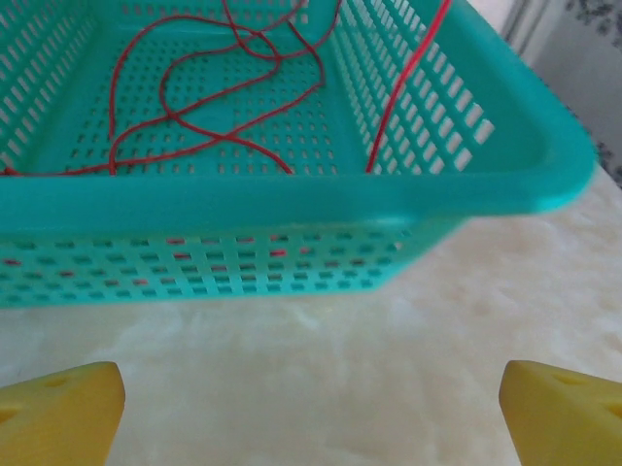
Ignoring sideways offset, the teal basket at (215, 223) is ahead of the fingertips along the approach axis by 0.7 centimetres.
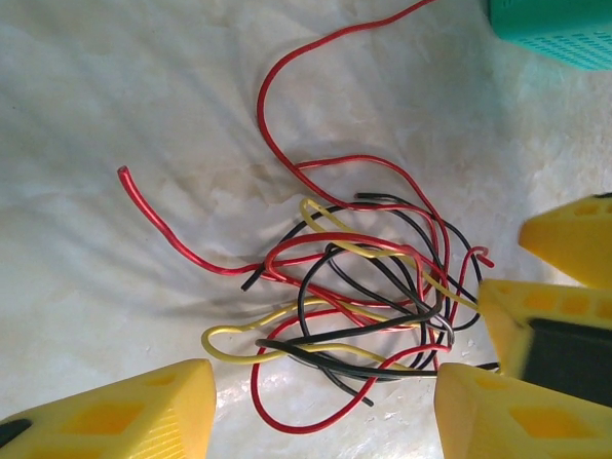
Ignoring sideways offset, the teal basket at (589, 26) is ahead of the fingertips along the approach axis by 22.8 centimetres.
